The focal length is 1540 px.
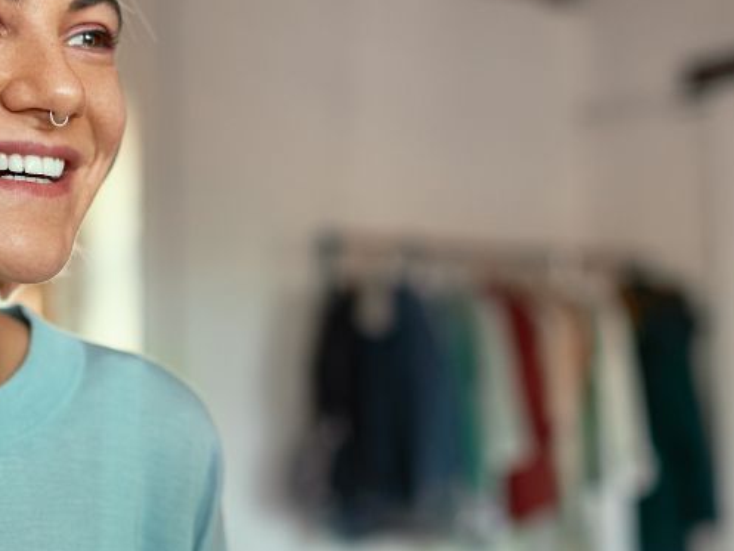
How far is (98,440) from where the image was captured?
750 millimetres

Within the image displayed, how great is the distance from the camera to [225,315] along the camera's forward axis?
320 centimetres

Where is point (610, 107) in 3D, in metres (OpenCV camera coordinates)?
(0.60, -0.41, 3.86)

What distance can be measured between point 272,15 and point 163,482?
8.60 ft

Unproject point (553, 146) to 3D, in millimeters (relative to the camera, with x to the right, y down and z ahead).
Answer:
(461, -319, 3893)

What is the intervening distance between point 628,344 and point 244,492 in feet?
3.12

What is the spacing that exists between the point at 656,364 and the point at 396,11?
3.25 feet

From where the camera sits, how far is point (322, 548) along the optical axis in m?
3.24

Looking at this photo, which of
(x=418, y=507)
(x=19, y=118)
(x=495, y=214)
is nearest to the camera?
(x=19, y=118)

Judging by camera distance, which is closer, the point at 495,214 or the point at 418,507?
the point at 418,507

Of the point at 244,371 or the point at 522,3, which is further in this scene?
the point at 522,3

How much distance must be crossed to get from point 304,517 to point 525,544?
2.08 feet

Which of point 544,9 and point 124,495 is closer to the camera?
point 124,495

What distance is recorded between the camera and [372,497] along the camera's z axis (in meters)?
3.09

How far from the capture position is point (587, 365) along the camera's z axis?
3467 mm

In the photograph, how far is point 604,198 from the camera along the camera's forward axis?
12.7 feet

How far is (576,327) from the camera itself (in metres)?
3.46

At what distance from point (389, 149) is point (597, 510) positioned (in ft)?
3.07

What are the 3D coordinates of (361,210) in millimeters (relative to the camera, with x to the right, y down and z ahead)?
(-14, -145, 3478)

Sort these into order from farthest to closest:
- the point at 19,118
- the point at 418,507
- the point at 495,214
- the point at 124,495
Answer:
the point at 495,214 > the point at 418,507 > the point at 124,495 > the point at 19,118

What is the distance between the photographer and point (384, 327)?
320cm

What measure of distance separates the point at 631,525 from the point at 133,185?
5.81 ft

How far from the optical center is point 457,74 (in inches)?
146
